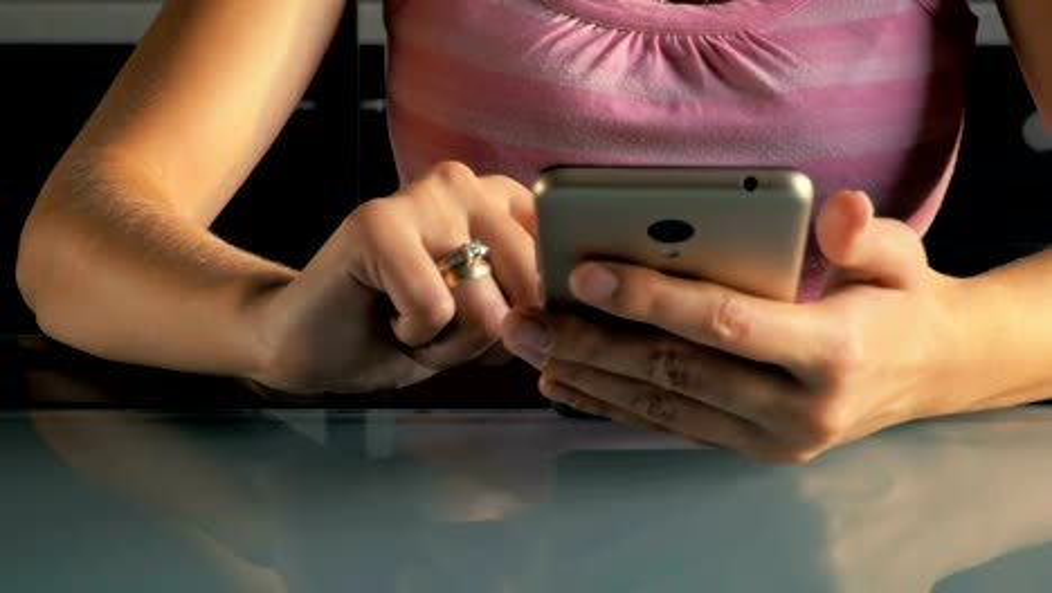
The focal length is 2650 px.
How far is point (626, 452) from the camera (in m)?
0.811
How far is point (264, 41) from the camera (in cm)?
108.6
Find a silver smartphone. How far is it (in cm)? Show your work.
Position in the image: (675, 223)
Opposite edges: (538, 221), (808, 227)
Size in the image = √((808 − 538)² + (227 − 221)²) = 270 px
Physical size ≈ 7.6 cm
Depth = focal length × physical size ÷ size in the image = 2650 × 7.6 ÷ 270 = 74.6 cm
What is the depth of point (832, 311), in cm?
80.5
